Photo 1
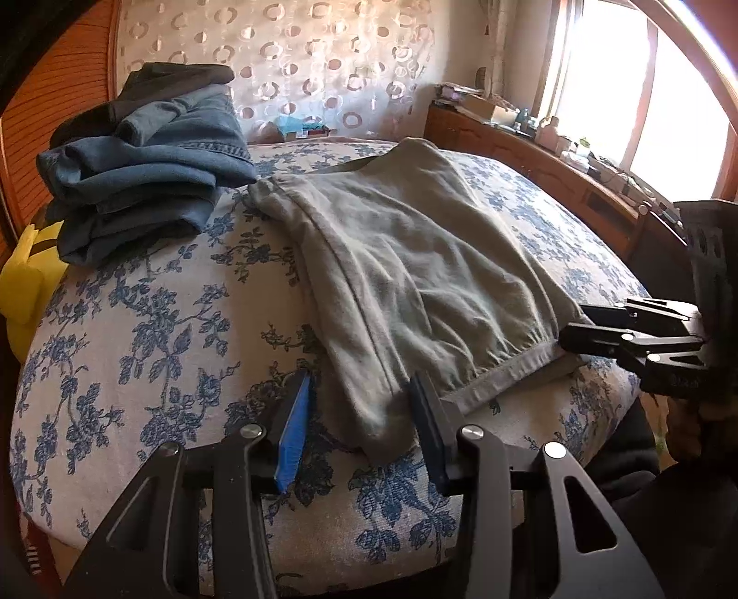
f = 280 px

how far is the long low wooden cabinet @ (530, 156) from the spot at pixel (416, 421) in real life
roughly 171.4 cm

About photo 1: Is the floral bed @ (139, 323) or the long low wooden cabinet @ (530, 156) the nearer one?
The floral bed sits closer.

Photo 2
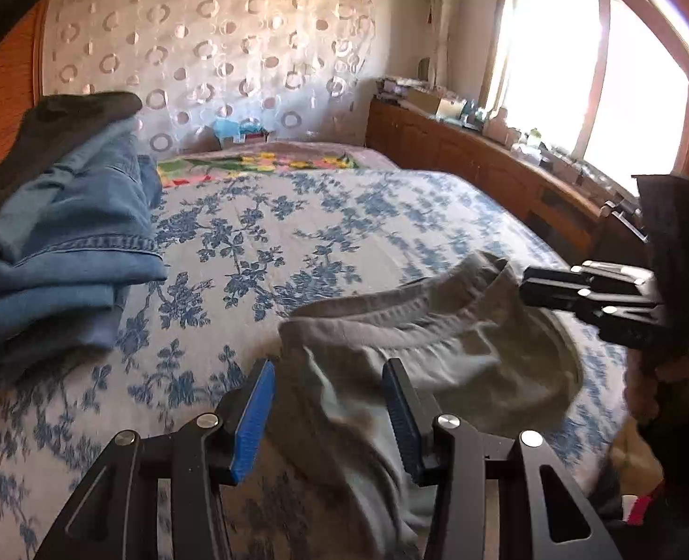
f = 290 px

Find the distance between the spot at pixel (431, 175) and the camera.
48.1 cm, roughly.

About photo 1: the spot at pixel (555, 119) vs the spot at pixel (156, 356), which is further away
The spot at pixel (555, 119) is further away.

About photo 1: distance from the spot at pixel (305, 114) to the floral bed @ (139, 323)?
212.5 cm

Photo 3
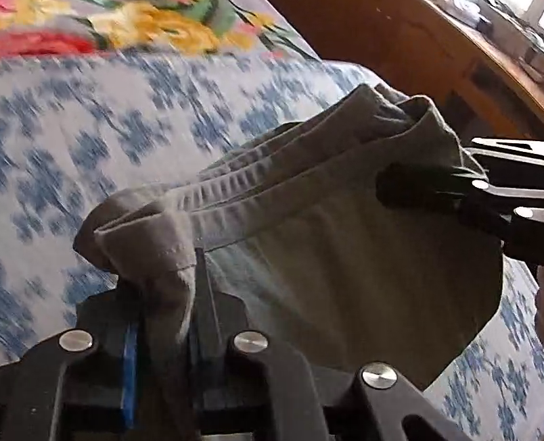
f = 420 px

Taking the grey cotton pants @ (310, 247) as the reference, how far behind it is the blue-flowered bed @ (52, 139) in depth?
Just about 7.7 cm.

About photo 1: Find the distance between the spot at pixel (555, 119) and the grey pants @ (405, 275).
Estimated: 193.3 cm.

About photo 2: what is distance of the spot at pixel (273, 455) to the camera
Roughly 12.4 cm.

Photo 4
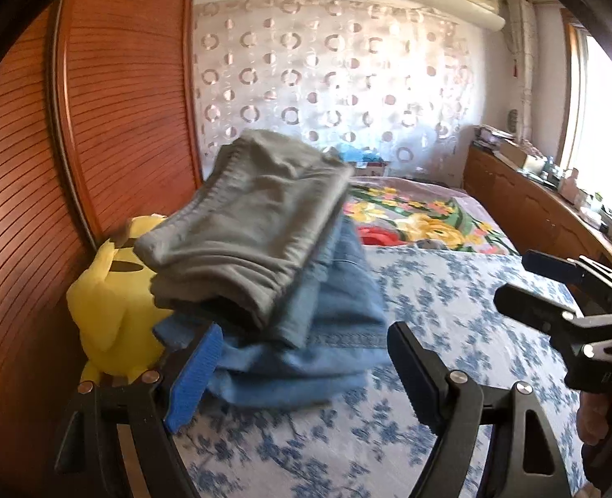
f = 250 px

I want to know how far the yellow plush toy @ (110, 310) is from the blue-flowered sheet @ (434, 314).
Around 52.8 cm, point to point.

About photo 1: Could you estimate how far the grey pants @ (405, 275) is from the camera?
Looks like 16.7 cm.

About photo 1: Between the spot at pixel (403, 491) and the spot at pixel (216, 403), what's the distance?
Best guess: 9.2 cm.

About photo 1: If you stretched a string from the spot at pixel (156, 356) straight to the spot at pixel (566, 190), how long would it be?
Roughly 163.1 cm.

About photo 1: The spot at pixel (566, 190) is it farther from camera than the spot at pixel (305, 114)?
No

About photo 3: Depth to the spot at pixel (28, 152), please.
Approximately 23.3 cm.

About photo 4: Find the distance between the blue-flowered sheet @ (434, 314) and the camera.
The depth is 29.4 cm.

